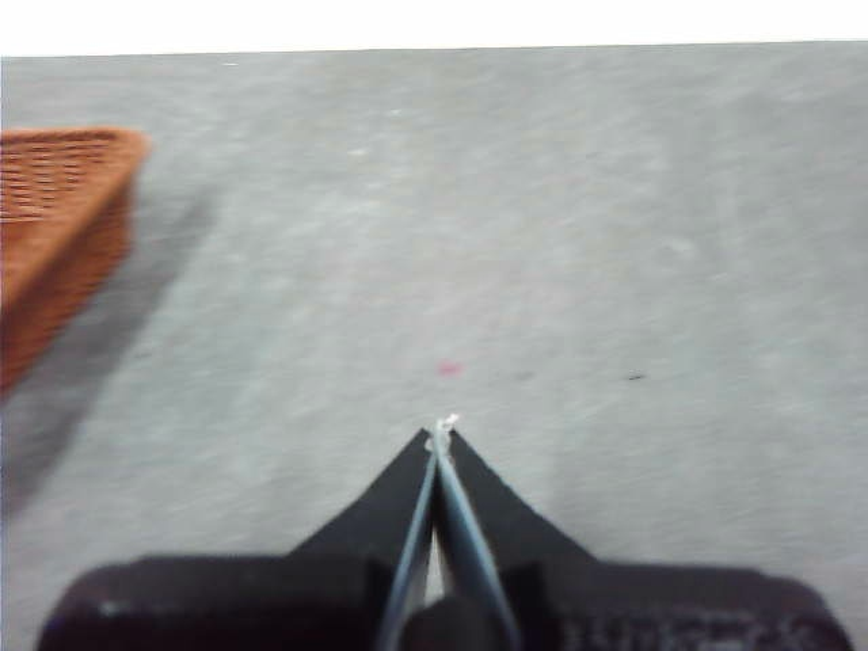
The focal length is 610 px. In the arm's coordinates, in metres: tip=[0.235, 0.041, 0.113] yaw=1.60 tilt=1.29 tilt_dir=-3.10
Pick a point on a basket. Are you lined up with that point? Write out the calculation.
Basket: at (64, 176)
Where the gripper would land if lowered vertically: below the picture
Offset right in the picture ≈ -0.241 m
Offset up in the picture ≈ 0.272 m
Picture right, in the arm's axes = (cos(yaw), sin(yaw)) = (cos(1.60), sin(1.60)) = (-0.029, 1.000)
Picture up, in the arm's axes = (-sin(yaw), cos(yaw)) = (-1.000, -0.029)
Move = offset right × picture right + offset up × picture up = -0.241 × (-0.029, 1.000) + 0.272 × (-1.000, -0.029) = (-0.265, -0.249) m
Goal = tip + move = (0.235, 0.041) + (-0.265, -0.249) = (-0.030, -0.208) m
Length of the move = √((-0.265)² + (-0.249)²) = 0.364 m
Lined up (within 0.02 m)? 0.364 ≥ 0.02, so no
